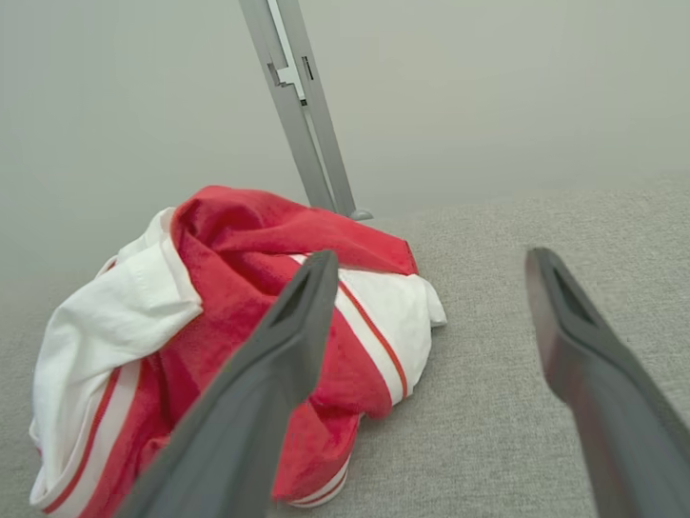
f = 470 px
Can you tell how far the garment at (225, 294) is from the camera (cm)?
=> 23.2
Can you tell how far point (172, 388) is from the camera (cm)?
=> 24.9
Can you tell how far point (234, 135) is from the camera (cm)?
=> 77.5
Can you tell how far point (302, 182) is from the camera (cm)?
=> 80.1
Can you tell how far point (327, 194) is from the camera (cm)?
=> 80.6
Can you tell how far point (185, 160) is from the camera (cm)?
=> 81.0
